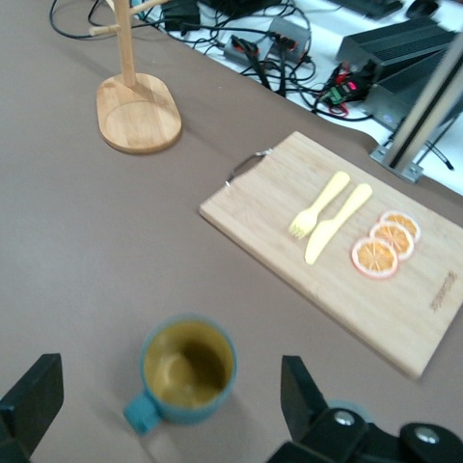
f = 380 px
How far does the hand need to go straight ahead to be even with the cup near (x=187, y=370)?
~0.228 meters
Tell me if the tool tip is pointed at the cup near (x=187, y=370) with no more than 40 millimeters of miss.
No
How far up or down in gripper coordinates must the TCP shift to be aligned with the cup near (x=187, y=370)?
Down by 0.103 meters
